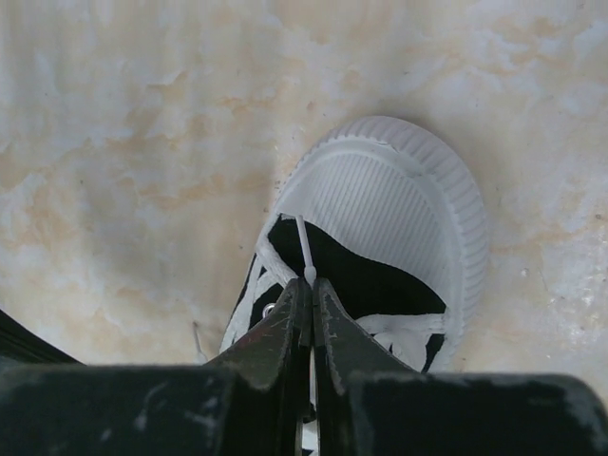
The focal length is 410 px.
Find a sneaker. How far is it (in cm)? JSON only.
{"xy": [379, 190], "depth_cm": 14.8}
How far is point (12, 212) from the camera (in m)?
0.283
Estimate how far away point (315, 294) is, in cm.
12.4
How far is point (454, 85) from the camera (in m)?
0.170
